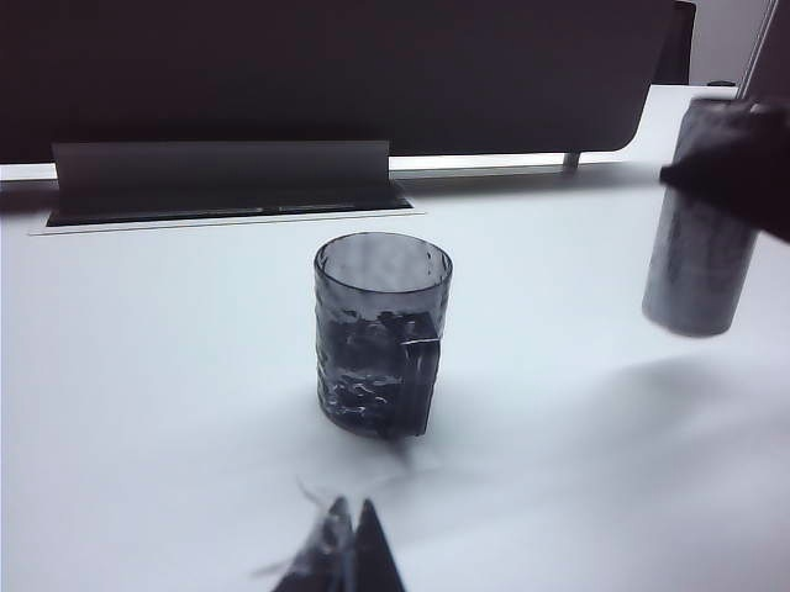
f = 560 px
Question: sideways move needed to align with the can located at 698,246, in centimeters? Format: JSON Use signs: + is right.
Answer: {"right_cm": 18.4}

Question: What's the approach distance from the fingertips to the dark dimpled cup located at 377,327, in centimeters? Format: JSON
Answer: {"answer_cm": 18.0}

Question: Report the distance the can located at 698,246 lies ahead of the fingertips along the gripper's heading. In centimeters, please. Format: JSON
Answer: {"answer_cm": 25.1}

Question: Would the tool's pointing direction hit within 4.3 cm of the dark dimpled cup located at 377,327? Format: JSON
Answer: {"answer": false}

